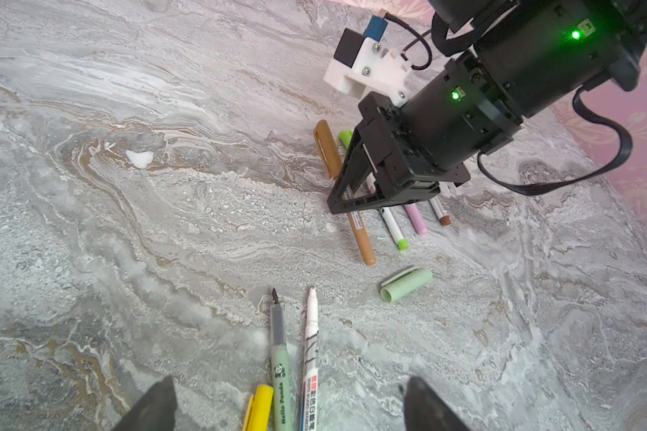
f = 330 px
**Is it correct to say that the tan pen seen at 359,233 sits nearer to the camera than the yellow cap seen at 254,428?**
no

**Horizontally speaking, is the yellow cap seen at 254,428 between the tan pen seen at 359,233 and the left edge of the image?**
yes

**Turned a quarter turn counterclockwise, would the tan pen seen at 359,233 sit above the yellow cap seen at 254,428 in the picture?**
yes

